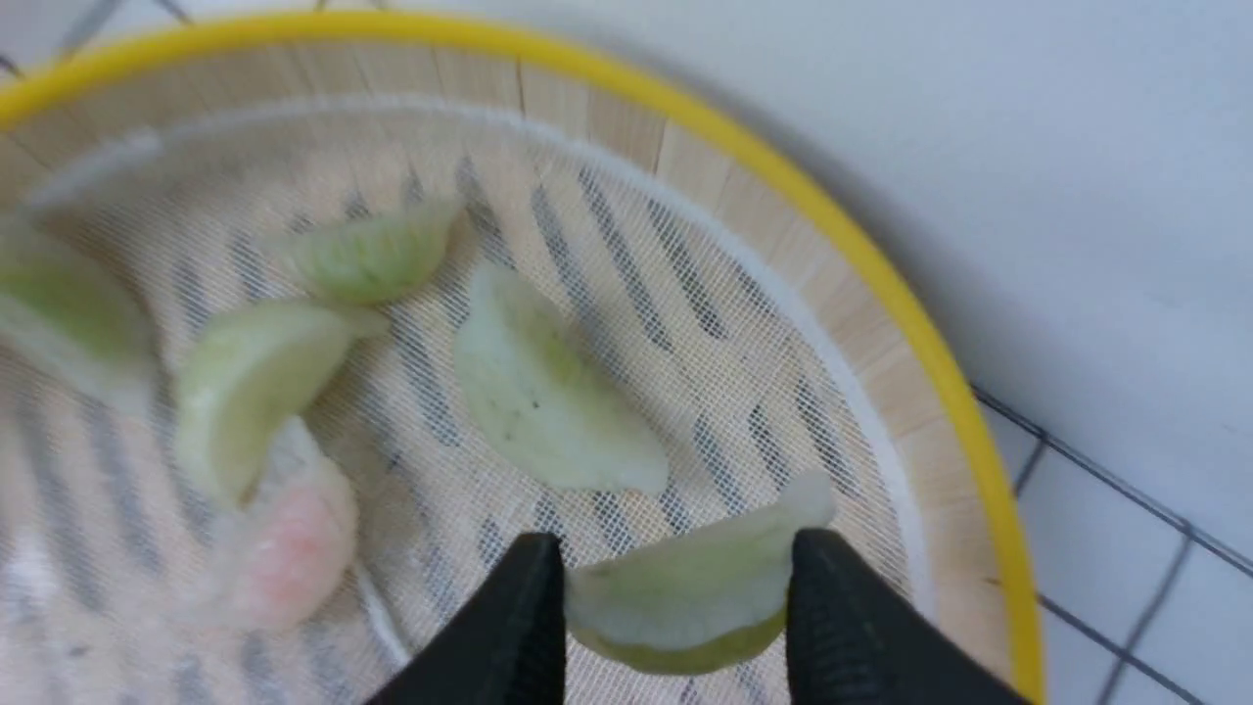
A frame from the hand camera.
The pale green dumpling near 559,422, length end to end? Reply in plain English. I'd say 5.0 cm.
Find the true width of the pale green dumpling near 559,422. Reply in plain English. 3.0 cm or so.
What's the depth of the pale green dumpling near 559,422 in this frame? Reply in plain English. Close to 19.0 cm.
